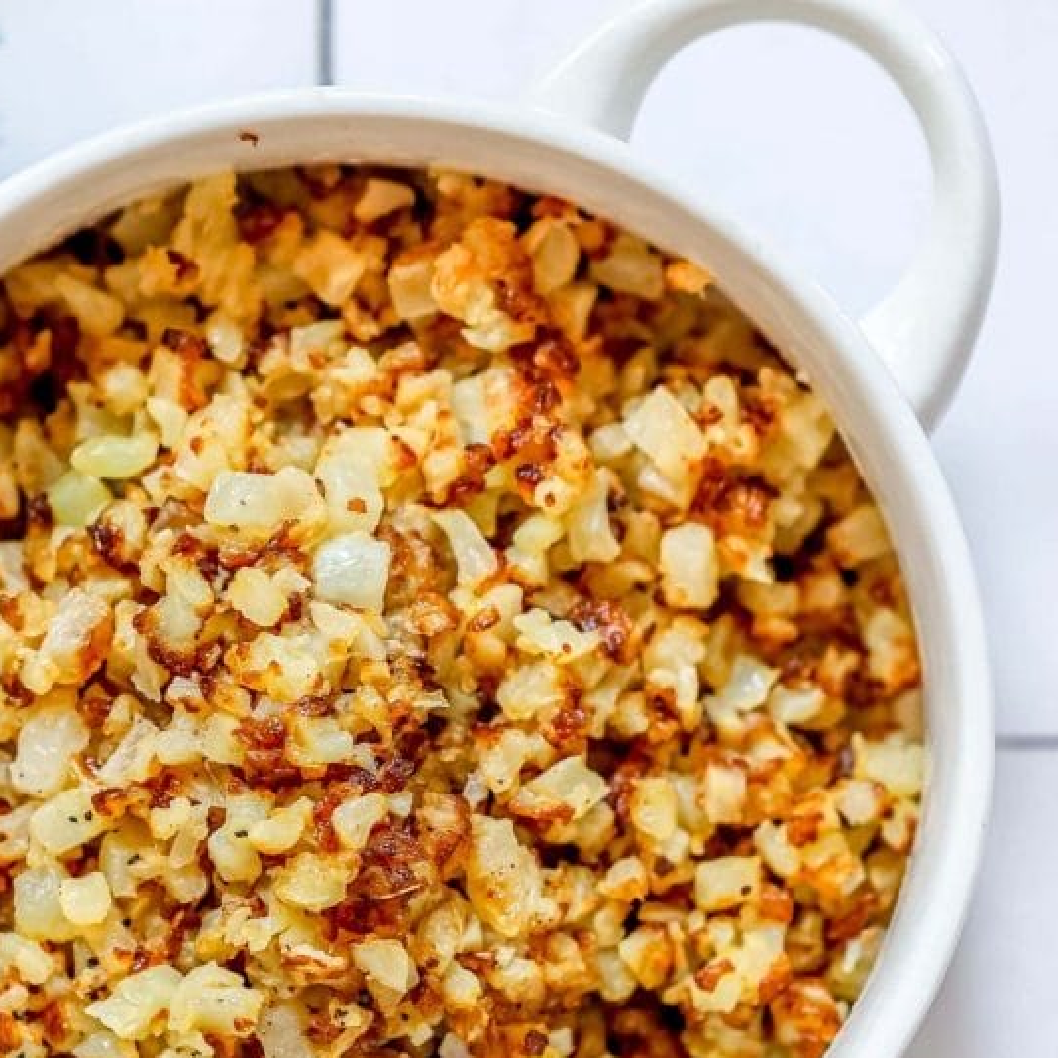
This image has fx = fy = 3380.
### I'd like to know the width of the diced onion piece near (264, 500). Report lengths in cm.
0.8 cm

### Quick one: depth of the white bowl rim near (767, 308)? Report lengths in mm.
410 mm

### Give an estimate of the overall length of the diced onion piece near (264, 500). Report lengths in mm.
14 mm

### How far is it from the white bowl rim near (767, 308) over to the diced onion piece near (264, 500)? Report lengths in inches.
2.6 in

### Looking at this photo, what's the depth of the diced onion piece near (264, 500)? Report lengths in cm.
40.1 cm

